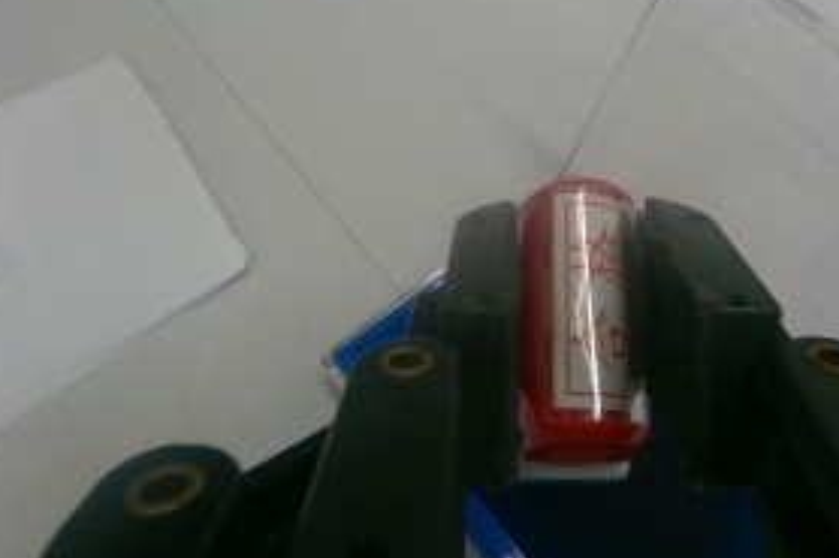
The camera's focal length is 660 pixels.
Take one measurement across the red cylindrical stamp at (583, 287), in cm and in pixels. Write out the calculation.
Physical size ≈ 4.3 cm
Endpoints: (583, 179), (583, 462)
Size in pixels = 462 − 179 = 283 px
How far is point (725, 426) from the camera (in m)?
0.076
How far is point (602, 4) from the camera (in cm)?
26.6
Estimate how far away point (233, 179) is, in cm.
21.7
